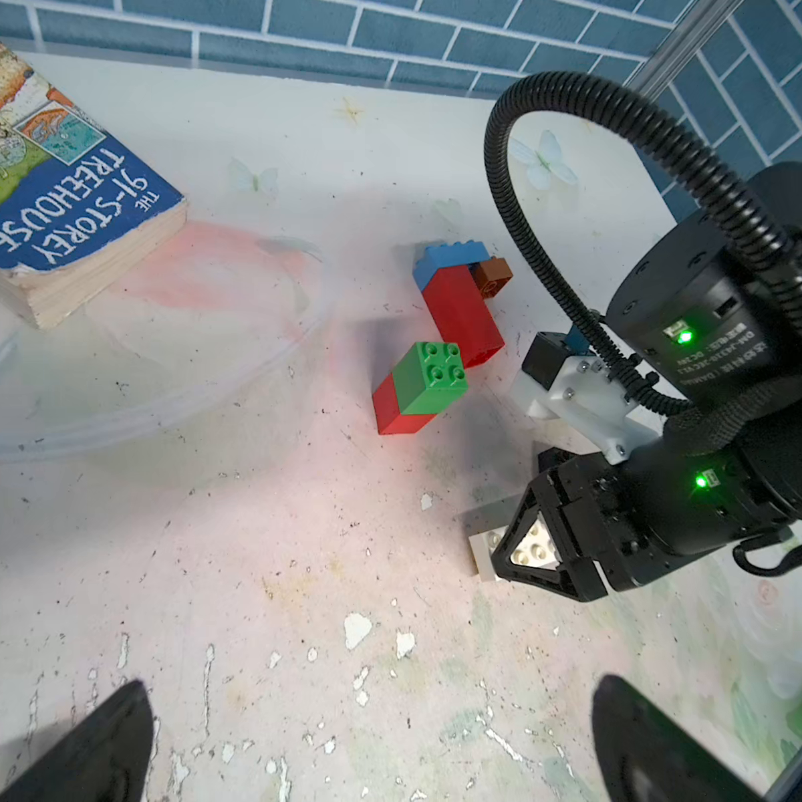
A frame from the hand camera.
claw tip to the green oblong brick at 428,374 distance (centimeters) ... 20.9
